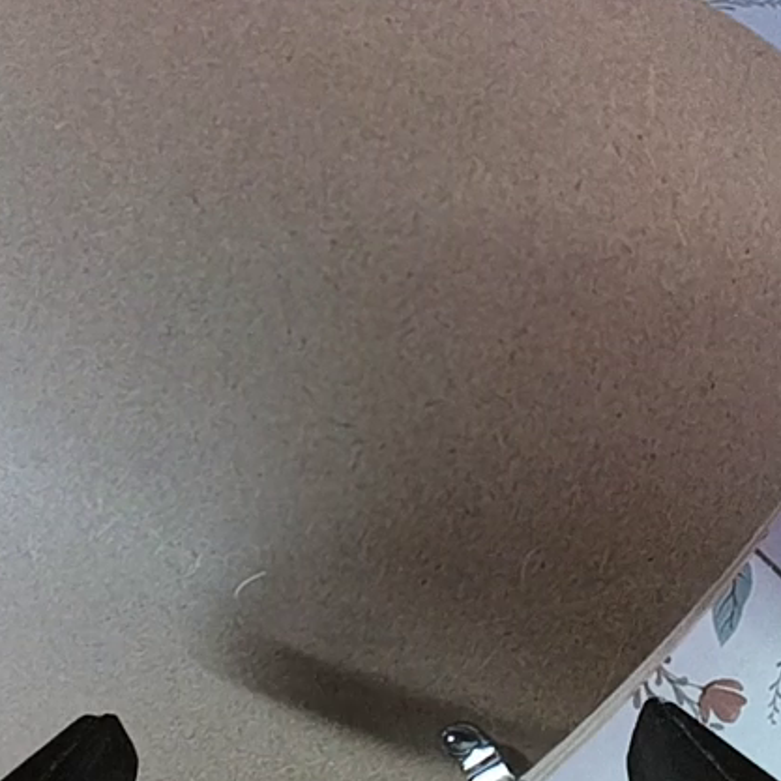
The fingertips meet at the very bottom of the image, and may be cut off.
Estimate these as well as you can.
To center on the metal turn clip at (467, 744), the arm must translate right.
